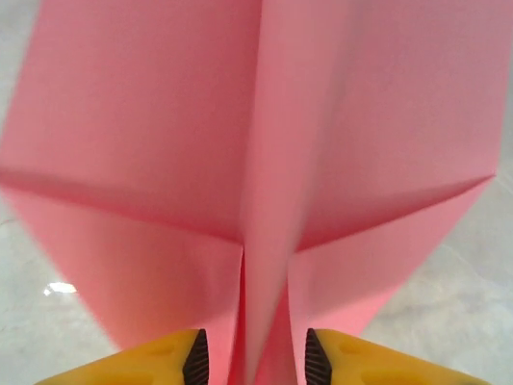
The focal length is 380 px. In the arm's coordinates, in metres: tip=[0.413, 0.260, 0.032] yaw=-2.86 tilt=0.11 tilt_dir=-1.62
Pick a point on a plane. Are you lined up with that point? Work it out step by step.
Plane: pixel (255, 117)
Spot straight below the gripper: (254, 315)
Offset right in the image ≈ 0.001 m
Offset up in the image ≈ 0.054 m
Image right, in the arm's axes = (cos(yaw), sin(yaw)) = (cos(-2.86), sin(-2.86)) = (-0.961, -0.278)
Image up, in the arm's axes = (-sin(yaw), cos(yaw)) = (0.278, -0.961)
Move = offset right × image right + offset up × image up = 0.001 × (-0.961, -0.278) + 0.054 × (0.278, -0.961) = (0.014, -0.052) m
Target = tip + move = (0.413, 0.260) + (0.014, -0.052) = (0.427, 0.208) m
Length of the move = √(0.014² + (-0.052)²) = 0.054 m
Lined up (within 0.02 m)? 0.054 ≥ 0.02, so no
